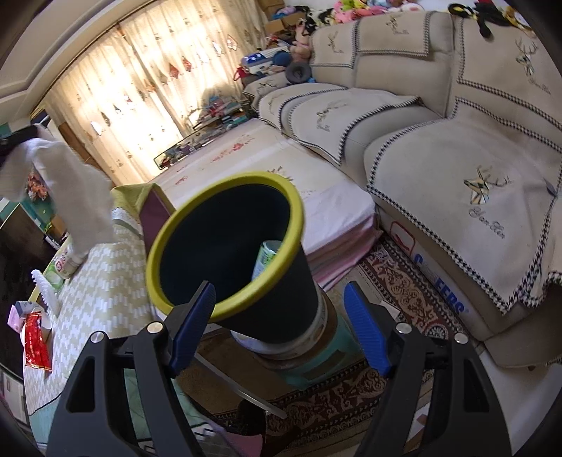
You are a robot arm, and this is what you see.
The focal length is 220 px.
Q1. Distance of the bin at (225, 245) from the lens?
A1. Approximately 37.4 cm

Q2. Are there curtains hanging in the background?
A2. Yes, there are.

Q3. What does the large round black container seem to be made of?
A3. It seems to be made of plastic.

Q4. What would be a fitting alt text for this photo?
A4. A gripper reaches toward a black container with a yellow-green rim in a cluttered living room.

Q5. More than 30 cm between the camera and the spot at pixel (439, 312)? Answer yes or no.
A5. Yes

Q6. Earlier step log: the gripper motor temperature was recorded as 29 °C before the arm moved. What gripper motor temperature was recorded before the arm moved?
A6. 29 °C

